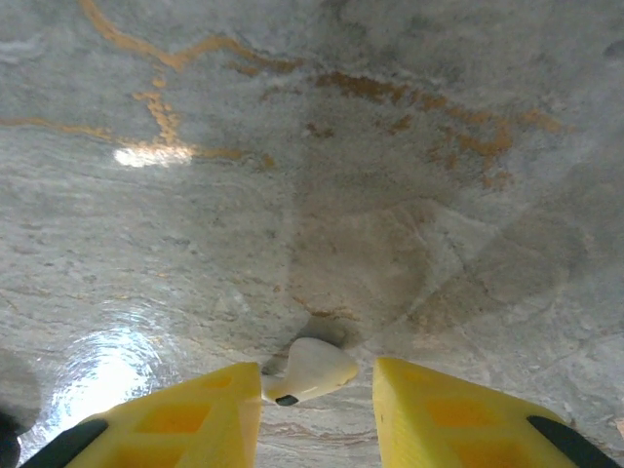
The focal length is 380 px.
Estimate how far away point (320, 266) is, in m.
0.08
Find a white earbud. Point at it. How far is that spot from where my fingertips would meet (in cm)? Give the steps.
Where the fingertips would meet: pixel (317, 378), depth ~ 9.3 cm
White earbud: pixel (314, 367), depth ~ 8.8 cm
Forward = object depth - fingertip depth = 8.8 - 9.3 = -0.5 cm
Right of the fingertips ~ -0.1 cm
Down from the fingertips ~ -0.5 cm
Straight-line distance = sqrt(forward**2 + right**2 + down**2) = sqrt((-0.5)**2 + (-0.1)**2 + (-0.5)**2) = 0.7 cm
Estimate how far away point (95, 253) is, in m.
0.08
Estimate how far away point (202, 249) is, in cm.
7.7
